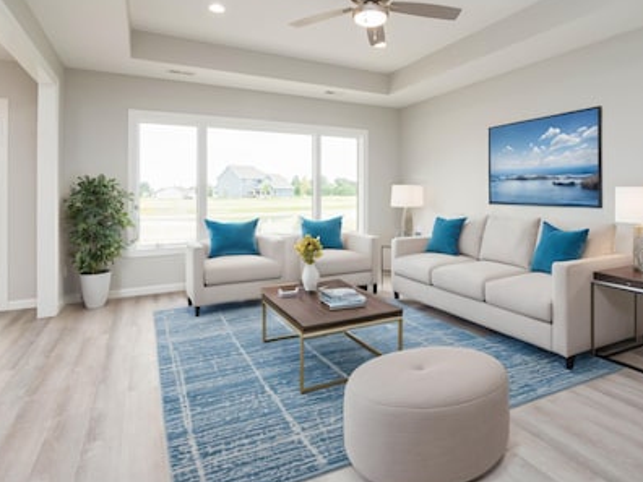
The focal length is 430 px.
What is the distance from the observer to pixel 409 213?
630cm

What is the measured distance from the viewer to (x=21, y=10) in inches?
120

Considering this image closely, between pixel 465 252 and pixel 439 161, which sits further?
pixel 439 161

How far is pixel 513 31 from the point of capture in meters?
3.64

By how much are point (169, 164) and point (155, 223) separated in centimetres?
72

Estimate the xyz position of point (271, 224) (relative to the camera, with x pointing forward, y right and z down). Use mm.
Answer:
(5866, -643, -234)

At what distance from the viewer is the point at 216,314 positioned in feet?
14.2

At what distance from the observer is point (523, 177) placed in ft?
14.3

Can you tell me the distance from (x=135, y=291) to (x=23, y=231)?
124 centimetres

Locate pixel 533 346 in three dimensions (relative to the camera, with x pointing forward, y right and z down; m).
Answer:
(3.19, 1.62, 0.80)

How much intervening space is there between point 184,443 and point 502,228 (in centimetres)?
330

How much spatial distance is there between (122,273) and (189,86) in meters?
2.30

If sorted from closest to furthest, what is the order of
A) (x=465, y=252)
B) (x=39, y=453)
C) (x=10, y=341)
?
(x=39, y=453) < (x=10, y=341) < (x=465, y=252)

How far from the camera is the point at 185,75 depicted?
4874mm

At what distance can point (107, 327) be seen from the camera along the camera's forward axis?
3997mm

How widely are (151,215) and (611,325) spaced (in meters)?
4.76

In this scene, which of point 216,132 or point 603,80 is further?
point 216,132

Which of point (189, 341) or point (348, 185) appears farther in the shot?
point (348, 185)

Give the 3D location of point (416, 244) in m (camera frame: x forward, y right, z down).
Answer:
(4.72, 1.07, 0.03)

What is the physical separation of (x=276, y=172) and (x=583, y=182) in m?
3.68

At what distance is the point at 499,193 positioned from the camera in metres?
4.66

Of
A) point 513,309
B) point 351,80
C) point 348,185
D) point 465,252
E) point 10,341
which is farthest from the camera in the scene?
point 348,185

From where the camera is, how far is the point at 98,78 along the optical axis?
485cm
